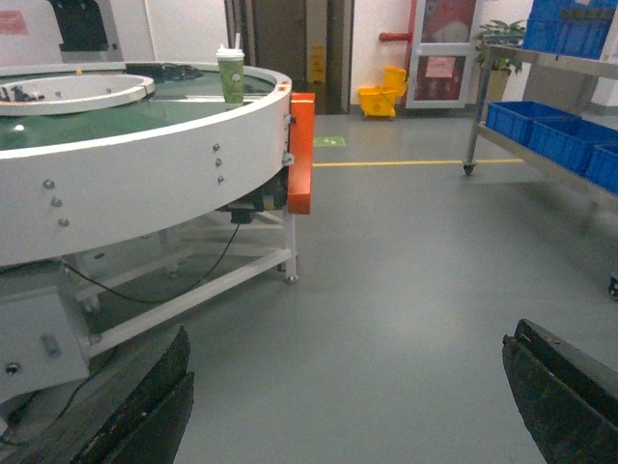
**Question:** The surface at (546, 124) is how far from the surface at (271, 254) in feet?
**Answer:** 5.9

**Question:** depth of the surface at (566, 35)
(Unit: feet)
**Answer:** 6.8

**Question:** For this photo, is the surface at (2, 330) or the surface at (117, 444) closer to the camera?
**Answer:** surface at (117, 444)

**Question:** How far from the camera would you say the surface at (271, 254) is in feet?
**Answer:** 5.5

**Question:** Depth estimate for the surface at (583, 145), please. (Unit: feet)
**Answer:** 6.1

